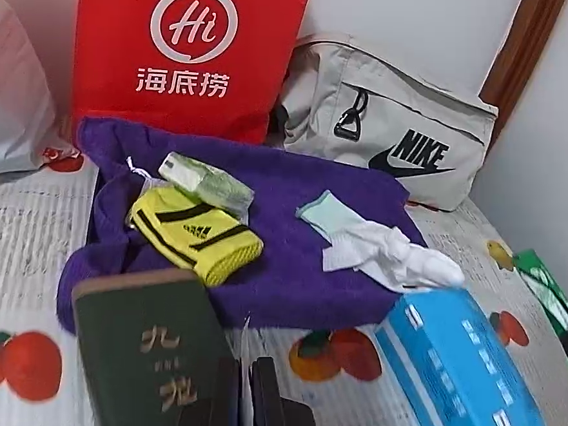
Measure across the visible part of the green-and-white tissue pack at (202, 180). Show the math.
Actual size ≈ 8.5 cm
Edges: (164, 160), (249, 205)
Apparent size = √((249 - 164)² + (205 - 160)²) = 96 px
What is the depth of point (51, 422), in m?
0.210
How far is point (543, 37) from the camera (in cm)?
48.9
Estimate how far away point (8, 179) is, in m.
0.344
